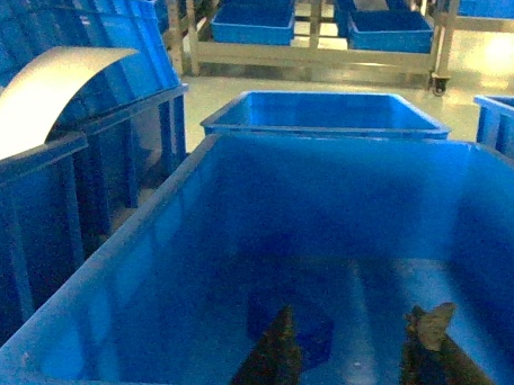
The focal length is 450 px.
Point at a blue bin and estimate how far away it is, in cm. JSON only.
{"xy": [283, 113], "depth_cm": 96.3}
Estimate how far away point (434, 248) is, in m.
0.576
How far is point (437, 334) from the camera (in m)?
0.087
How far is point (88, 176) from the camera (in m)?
0.551
